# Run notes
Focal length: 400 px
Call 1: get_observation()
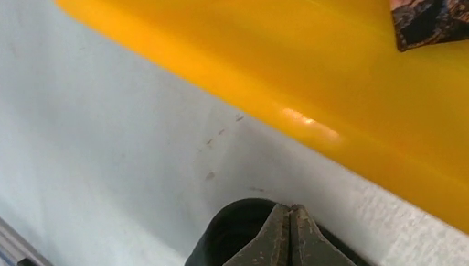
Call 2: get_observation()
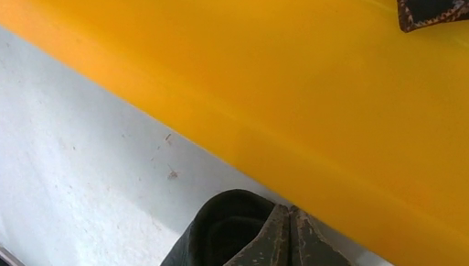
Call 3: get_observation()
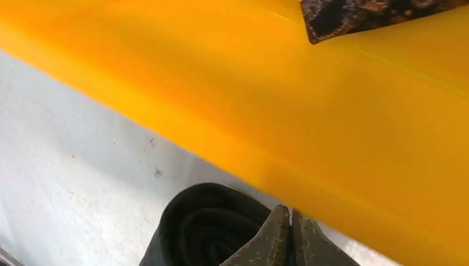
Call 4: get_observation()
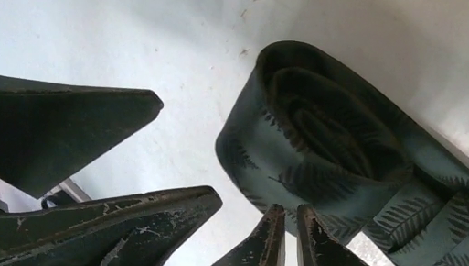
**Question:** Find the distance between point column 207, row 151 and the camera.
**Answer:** 26.3 cm

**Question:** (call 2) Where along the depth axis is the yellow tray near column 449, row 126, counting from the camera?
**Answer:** 6.3 cm

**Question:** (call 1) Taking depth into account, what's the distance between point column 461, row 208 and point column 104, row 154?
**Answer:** 24.2 cm

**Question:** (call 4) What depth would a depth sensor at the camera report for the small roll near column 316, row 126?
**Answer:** 16.0 cm

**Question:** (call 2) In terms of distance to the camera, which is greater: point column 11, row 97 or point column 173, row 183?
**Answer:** point column 11, row 97

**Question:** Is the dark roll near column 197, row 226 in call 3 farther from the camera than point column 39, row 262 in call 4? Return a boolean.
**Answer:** true

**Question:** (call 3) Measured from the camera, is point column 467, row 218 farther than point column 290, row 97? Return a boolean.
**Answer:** false

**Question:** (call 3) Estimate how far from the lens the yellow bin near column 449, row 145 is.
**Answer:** 8.7 cm

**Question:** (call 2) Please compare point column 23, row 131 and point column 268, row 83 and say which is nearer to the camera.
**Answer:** point column 268, row 83

